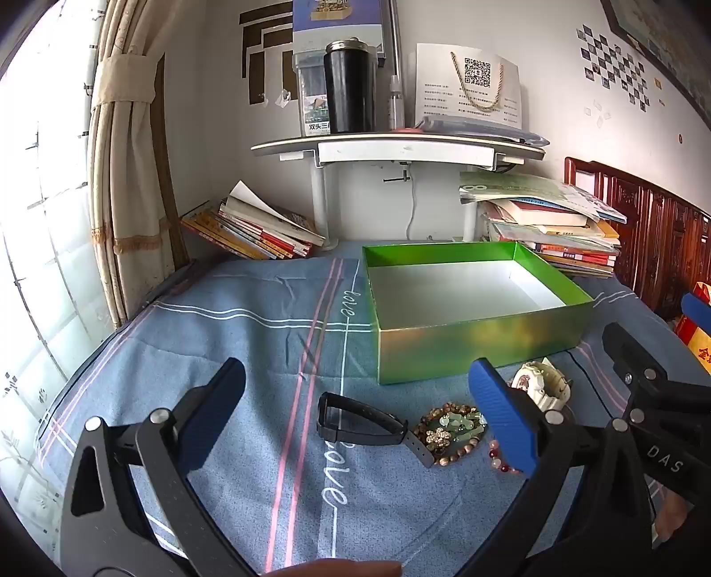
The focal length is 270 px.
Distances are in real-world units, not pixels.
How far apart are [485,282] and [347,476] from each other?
0.373 meters

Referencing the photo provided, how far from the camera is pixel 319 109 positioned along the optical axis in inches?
16.15

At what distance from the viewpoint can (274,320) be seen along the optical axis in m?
0.372

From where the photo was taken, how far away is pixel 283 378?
275mm

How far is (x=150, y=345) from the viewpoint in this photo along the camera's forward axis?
31.2cm

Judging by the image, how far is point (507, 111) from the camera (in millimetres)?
416

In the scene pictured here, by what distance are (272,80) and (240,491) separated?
29.36 inches

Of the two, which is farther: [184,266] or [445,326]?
[184,266]

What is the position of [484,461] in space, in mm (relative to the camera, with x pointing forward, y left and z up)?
(172, -107, -150)

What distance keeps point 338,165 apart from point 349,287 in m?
0.326

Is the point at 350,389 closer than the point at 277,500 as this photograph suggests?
No

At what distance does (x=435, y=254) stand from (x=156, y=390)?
439 millimetres

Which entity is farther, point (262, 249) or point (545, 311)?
point (262, 249)

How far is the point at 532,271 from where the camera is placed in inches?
14.37

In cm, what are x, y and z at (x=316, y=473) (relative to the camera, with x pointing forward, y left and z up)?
(17.7, 3.1, -15.3)

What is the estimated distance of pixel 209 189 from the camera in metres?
0.625

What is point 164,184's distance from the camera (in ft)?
1.390
